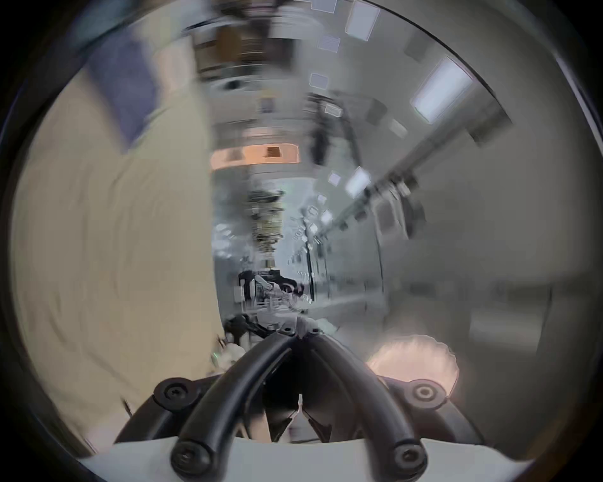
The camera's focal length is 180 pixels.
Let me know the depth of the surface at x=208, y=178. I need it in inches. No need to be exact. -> 41 inches
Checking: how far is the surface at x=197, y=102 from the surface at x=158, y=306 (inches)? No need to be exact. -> 39 inches
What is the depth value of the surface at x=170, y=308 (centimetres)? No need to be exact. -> 53 centimetres
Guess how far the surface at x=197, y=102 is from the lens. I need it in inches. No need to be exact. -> 27 inches
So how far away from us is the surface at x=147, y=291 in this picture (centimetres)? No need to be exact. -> 40 centimetres
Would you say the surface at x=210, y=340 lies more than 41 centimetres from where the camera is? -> Yes
